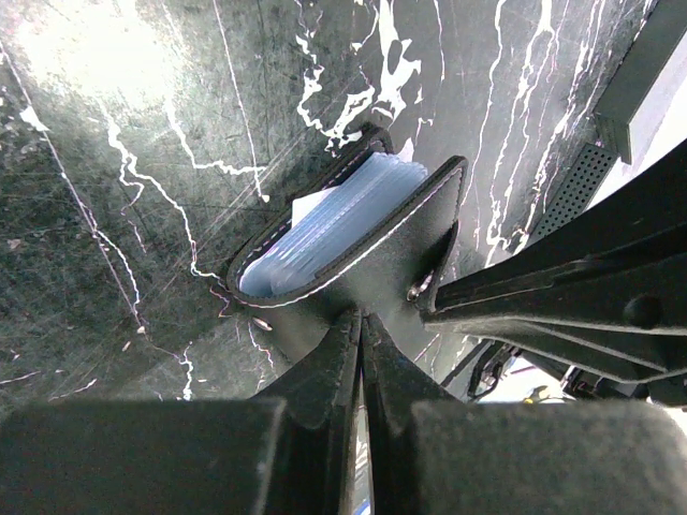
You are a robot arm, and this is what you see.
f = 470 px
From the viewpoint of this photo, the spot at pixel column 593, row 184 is 0.33 metres away.
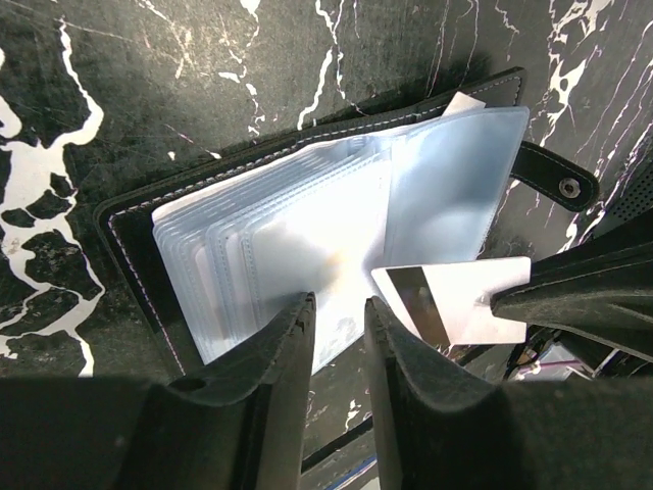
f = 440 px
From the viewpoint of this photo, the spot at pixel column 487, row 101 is 0.17 metres away.
